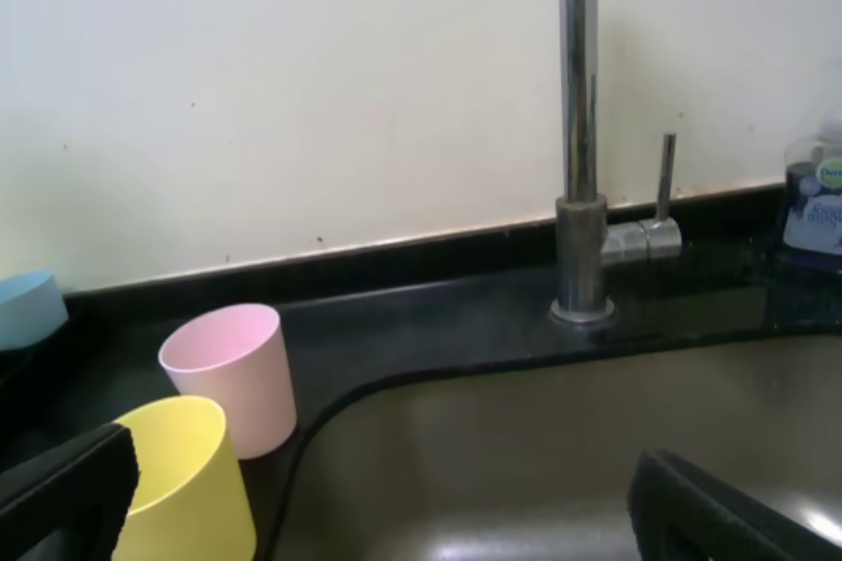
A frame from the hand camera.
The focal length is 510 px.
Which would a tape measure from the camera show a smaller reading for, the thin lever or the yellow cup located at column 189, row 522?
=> the yellow cup
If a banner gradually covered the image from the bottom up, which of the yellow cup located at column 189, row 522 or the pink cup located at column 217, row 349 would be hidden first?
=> the yellow cup
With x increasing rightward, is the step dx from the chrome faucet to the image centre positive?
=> no
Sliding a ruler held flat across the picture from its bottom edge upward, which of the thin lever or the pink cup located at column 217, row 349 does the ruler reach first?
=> the pink cup
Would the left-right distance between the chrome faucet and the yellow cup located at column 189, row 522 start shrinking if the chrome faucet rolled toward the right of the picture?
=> no
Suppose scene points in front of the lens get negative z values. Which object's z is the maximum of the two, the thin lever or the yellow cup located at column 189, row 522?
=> the yellow cup
